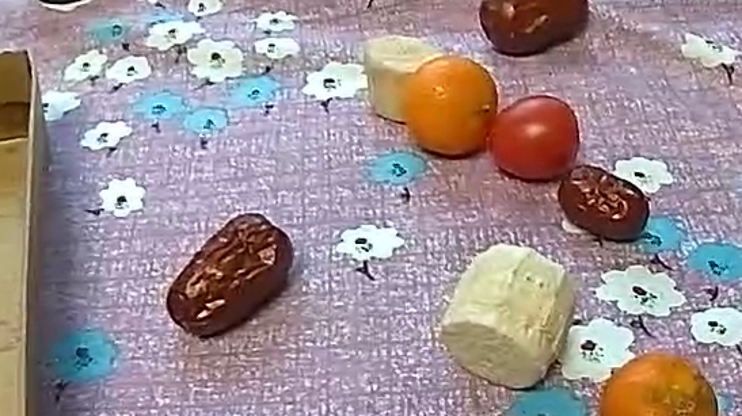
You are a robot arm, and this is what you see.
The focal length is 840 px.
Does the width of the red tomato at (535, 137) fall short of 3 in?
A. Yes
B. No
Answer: A
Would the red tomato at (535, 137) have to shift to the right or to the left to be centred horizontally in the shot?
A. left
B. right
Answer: A
